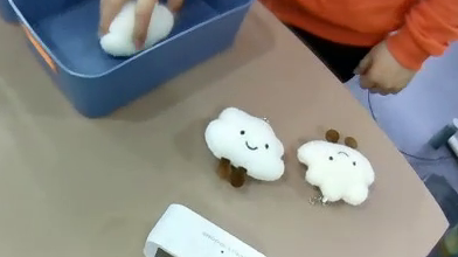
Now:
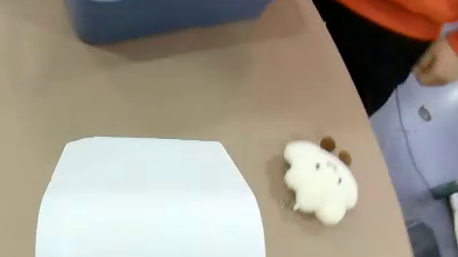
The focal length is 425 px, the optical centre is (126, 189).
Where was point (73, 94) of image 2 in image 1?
[94, 167]
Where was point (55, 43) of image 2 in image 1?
[62, 126]
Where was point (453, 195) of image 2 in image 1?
[451, 138]
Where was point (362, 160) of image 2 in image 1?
[365, 139]
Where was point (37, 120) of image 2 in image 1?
[71, 200]
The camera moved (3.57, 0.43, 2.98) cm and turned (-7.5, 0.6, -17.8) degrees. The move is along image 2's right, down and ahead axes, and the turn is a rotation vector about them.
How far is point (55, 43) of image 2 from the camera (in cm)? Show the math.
Match in image 1: (62, 126)
Lens distortion: too large to triangulate
Depth by eye ≈ 47.3 cm
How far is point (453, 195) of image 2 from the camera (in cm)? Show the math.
Match in image 1: (451, 138)
Lens distortion: too large to triangulate
Depth by eye ≈ 143.6 cm
